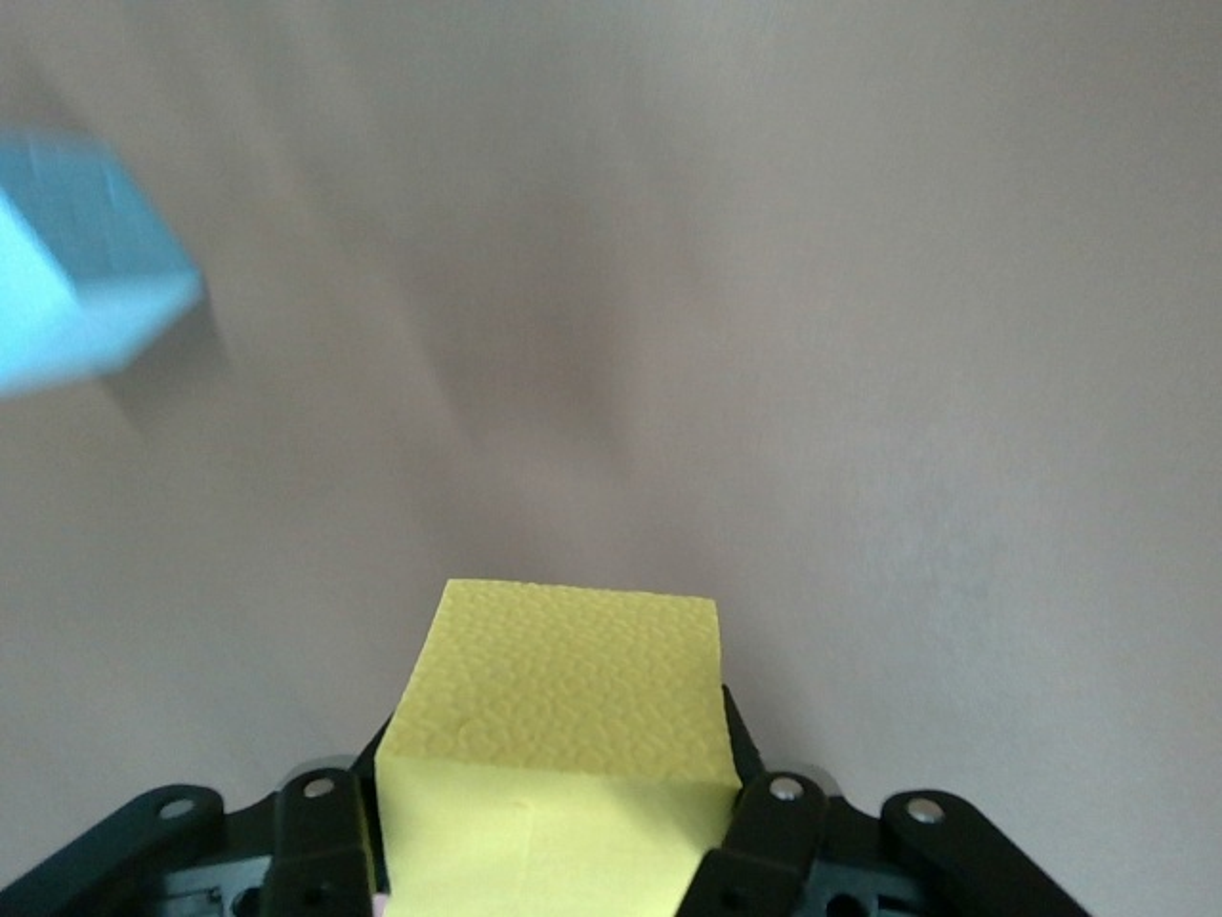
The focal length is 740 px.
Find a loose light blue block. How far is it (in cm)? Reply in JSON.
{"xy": [77, 268], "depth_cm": 25.1}
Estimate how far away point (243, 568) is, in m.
0.342
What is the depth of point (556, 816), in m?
0.121
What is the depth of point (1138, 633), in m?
0.284
